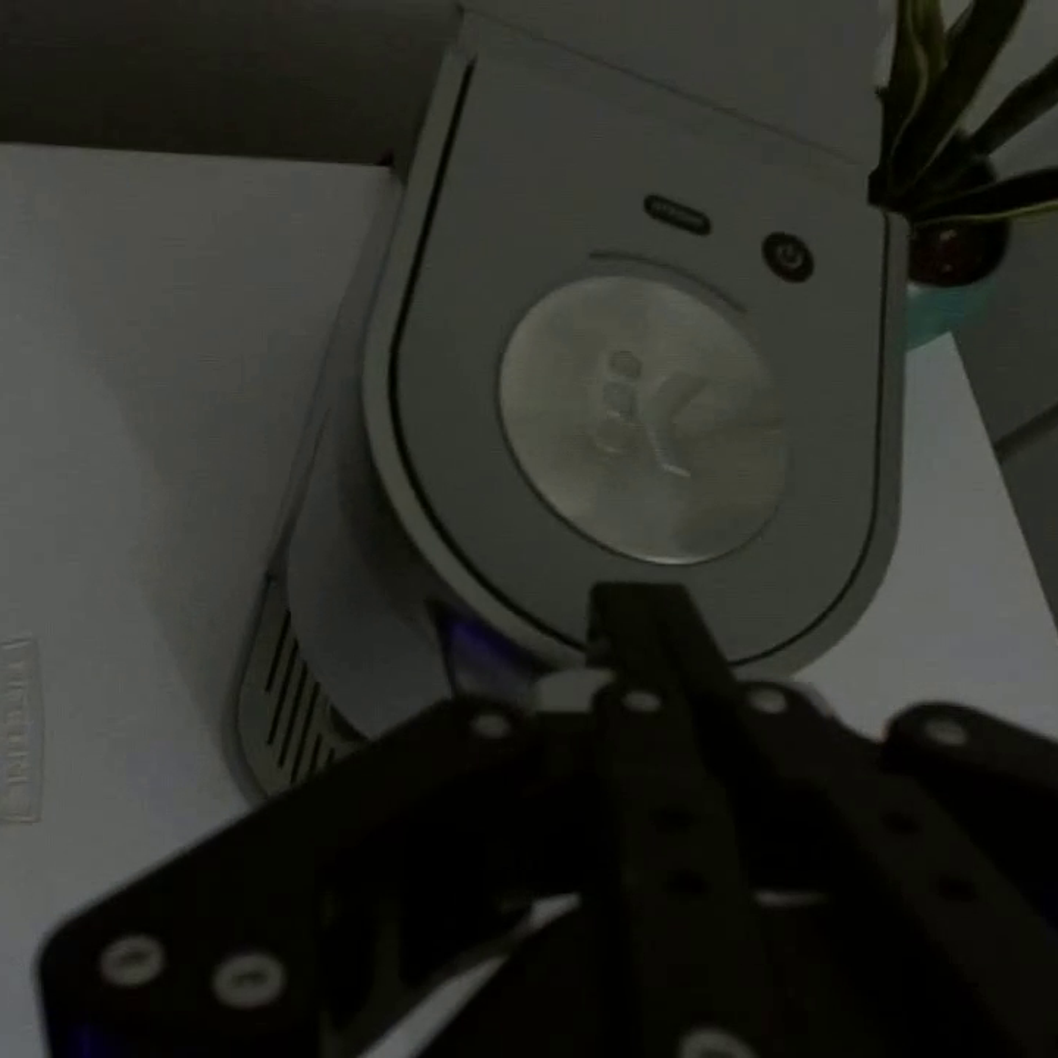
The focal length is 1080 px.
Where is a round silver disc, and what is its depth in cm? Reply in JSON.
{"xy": [648, 419], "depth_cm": 21.0}
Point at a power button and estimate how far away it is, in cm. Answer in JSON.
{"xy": [786, 256], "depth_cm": 23.5}
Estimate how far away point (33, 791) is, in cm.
43.4
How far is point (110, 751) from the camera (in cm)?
44.8
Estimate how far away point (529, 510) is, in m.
0.196
